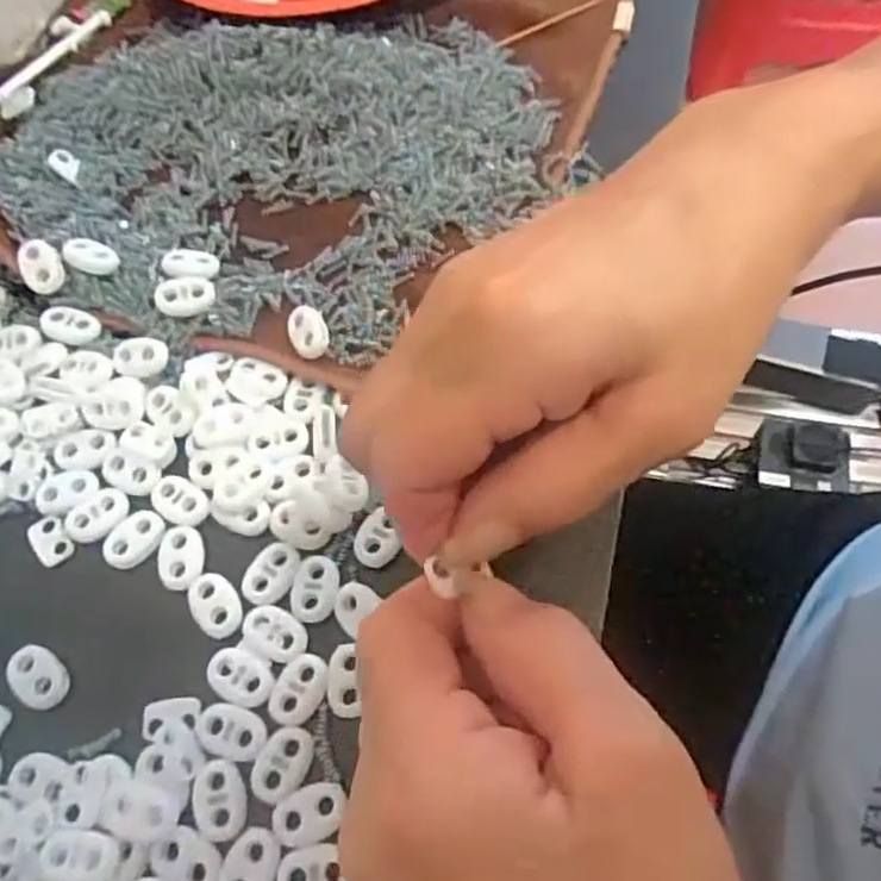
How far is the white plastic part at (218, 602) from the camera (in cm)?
26.2
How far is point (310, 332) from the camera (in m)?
0.30
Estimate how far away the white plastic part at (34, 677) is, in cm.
25.8
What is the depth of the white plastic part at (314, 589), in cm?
26.2
